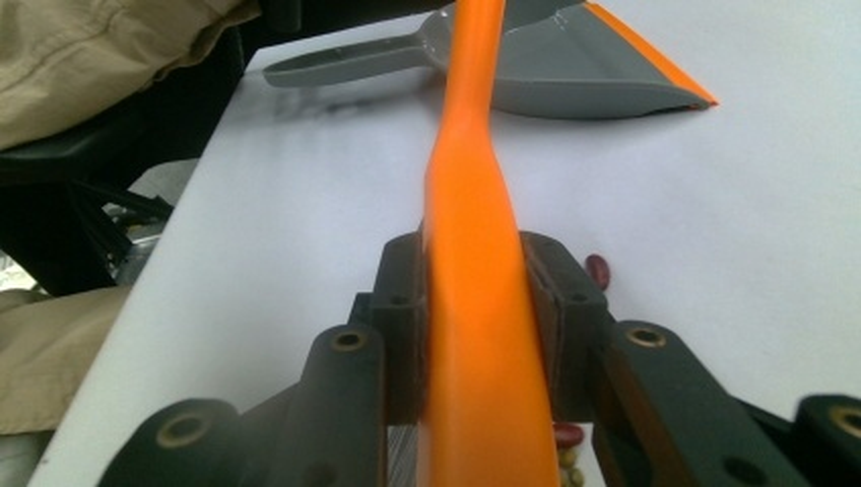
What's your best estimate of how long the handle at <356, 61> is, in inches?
4.0 in.

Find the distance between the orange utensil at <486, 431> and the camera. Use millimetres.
Roughly 69 mm.

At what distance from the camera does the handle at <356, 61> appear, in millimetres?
277 mm, roughly.

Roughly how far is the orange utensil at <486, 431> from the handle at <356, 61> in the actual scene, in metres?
Approximately 0.259 m.

